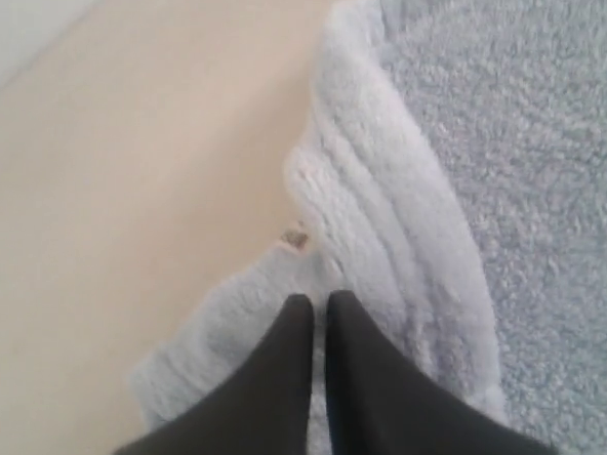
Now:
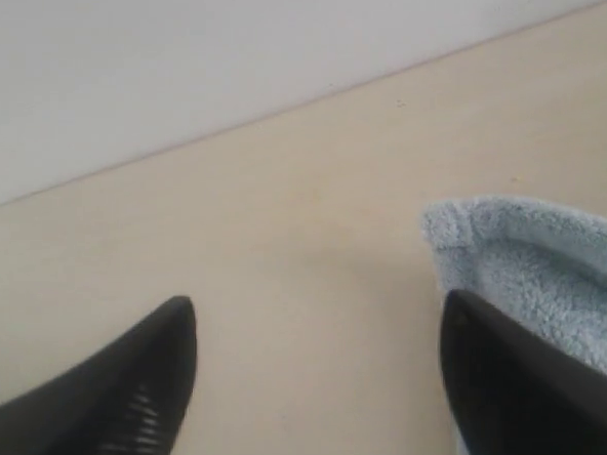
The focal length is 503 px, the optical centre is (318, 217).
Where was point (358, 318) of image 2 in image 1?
[58, 243]
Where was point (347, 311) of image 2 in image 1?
[50, 241]
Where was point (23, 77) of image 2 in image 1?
out of view
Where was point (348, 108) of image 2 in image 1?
[39, 86]
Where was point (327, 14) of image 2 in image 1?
out of view
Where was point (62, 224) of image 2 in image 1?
out of view
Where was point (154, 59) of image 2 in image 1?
out of view
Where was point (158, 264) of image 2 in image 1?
out of view
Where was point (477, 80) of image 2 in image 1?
[118, 31]
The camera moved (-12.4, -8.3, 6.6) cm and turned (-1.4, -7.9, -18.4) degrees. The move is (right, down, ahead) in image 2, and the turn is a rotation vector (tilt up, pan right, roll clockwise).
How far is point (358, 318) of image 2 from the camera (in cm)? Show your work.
Same point in image 1: (58, 243)
Lens distortion: small
With the camera's turn undone = (58, 243) rotated by (1.4, 7.9, 18.4) degrees = (146, 162)
Parallax in x = 146 − 358 = -212 px
Pixels from centre = 146 − 318 = -172 px
Depth = (focal length × move right − pixels from centre × move ahead) / parallax = (503 × (-12.4) − (-172) × 6.6) / (-212) = (-6237.2 − (-1135.2)) / (-212) = -5102 / (-212) = 24.1 cm
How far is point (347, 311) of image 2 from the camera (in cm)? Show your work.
Same point in image 1: (50, 241)
Lens distortion: small
With the camera's turn undone = (50, 241) rotated by (1.4, 7.9, 18.4) degrees = (140, 158)
Parallax in x = 140 − 347 = -207 px
Pixels from centre = 140 − 318 = -178 px
Depth = (focal length × move right − pixels from centre × move ahead) / parallax = (503 × (-12.4) − (-178) × 6.6) / (-207) = (-6237.2 − (-1174.8)) / (-207) = -5062.4 / (-207) = 24.5 cm
